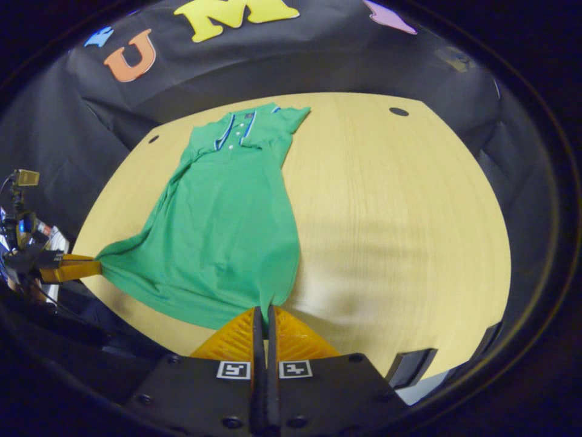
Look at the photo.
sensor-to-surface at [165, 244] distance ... 10 in
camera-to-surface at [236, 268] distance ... 9 in
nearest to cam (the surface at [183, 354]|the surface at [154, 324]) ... The surface at [183, 354]
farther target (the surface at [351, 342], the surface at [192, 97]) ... The surface at [192, 97]
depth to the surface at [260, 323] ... 4 in
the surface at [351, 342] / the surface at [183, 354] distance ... 8 in
